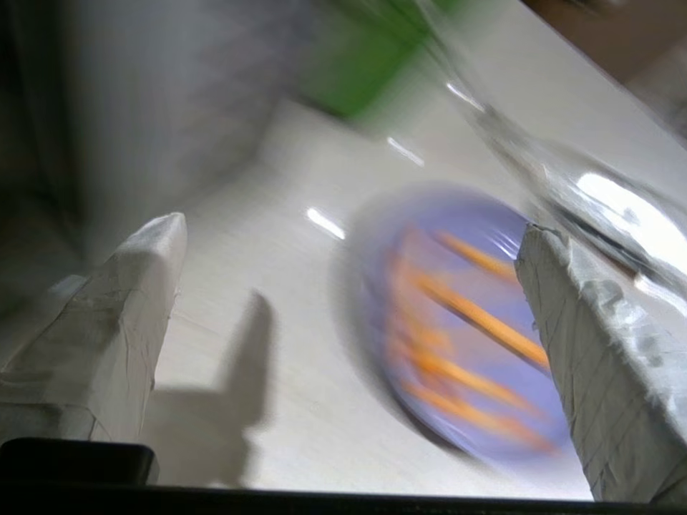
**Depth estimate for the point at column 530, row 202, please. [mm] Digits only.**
417

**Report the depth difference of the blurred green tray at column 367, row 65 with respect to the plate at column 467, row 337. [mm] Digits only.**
83

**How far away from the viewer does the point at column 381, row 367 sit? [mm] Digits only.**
280

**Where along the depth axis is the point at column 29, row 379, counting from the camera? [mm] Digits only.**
68

